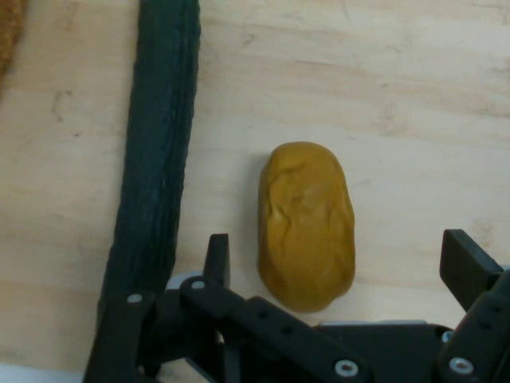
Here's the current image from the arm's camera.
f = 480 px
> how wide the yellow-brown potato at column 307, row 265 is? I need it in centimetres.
4.9 centimetres.
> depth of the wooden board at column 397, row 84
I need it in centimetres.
33.0 centimetres.
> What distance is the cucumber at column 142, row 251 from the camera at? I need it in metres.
0.257 metres.
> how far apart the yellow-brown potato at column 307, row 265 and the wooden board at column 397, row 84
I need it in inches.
6.2 inches.
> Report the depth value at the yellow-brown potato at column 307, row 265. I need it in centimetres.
24.3 centimetres.
